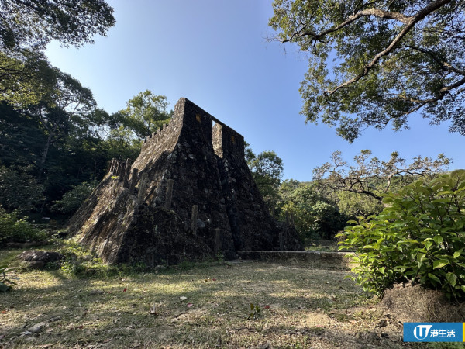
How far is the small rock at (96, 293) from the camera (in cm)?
381.4
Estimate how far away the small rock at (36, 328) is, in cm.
232.8
